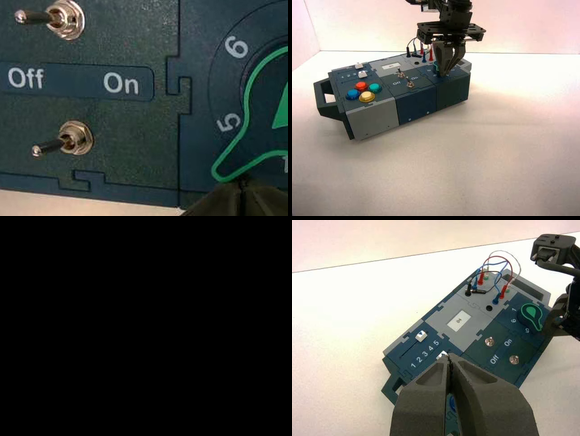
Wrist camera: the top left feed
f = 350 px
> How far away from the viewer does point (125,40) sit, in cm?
15
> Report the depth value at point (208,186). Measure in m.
0.16
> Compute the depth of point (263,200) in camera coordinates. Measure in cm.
10
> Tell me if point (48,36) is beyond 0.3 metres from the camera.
Nope.
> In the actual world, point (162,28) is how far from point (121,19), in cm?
2
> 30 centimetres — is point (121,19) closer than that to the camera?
Yep.
